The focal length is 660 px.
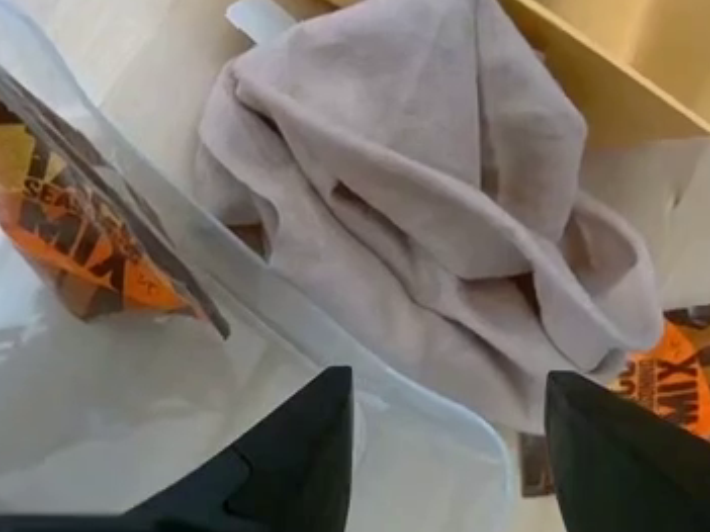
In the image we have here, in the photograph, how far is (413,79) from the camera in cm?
19.0

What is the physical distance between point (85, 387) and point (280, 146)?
0.345 ft

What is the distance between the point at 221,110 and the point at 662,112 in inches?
5.96

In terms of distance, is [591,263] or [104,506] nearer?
[104,506]

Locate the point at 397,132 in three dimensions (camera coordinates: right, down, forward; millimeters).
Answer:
(13, -39, 195)

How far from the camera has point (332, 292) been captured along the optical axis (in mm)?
190

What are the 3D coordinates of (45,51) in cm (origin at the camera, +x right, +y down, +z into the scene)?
(-10.3, -7.2, 22.4)

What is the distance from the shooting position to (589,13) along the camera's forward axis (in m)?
0.31

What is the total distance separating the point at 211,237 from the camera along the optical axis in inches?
9.16

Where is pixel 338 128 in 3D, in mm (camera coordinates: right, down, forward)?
(-4, -39, 188)

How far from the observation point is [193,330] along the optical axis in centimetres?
23.9

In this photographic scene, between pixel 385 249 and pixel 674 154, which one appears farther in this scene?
pixel 674 154

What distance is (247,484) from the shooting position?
6.6 cm

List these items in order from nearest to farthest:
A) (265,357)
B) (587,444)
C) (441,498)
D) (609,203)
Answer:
(587,444), (265,357), (441,498), (609,203)

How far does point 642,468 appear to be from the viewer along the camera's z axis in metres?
0.07

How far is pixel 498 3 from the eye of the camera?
20.1cm

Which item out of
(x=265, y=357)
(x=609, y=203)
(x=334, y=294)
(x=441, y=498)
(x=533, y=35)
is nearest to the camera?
(x=334, y=294)

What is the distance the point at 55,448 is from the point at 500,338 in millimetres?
152

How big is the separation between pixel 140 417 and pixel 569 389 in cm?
17.6

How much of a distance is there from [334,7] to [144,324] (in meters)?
0.14

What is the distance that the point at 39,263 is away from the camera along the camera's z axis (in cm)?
20.0

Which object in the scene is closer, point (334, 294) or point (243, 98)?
point (334, 294)

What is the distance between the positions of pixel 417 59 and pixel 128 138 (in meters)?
0.11
